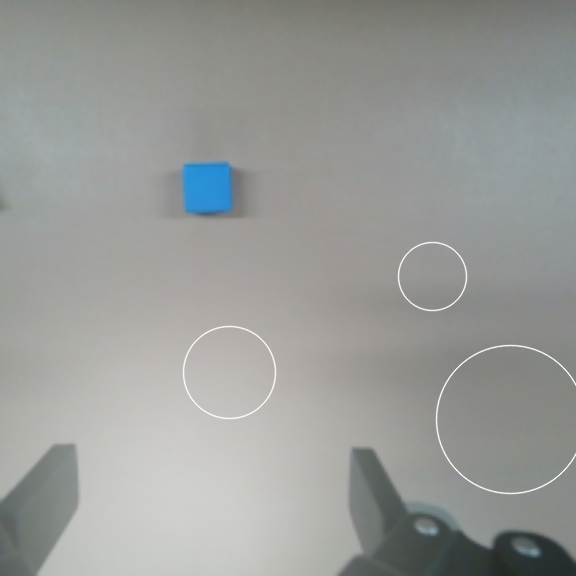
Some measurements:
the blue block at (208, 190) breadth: 51 millimetres
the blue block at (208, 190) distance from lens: 476 millimetres
